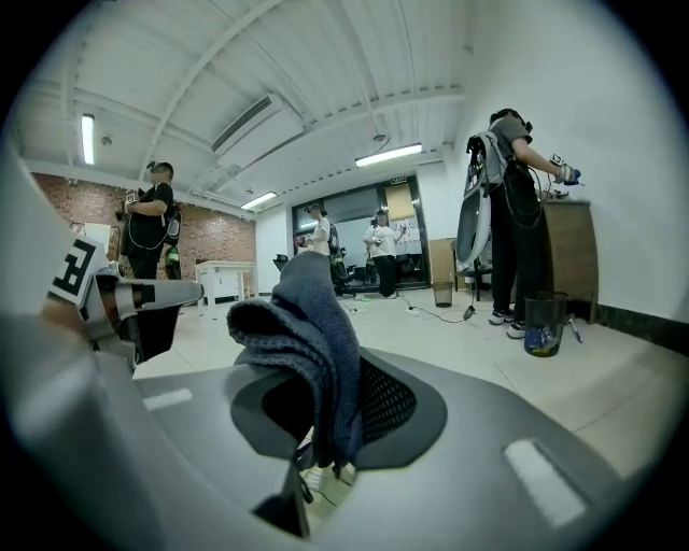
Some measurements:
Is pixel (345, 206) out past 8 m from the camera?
nope

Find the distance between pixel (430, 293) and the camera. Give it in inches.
100.3 in

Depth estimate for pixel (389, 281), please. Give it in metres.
2.677 m

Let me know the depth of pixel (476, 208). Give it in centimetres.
82.6 cm

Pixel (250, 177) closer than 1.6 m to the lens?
nope

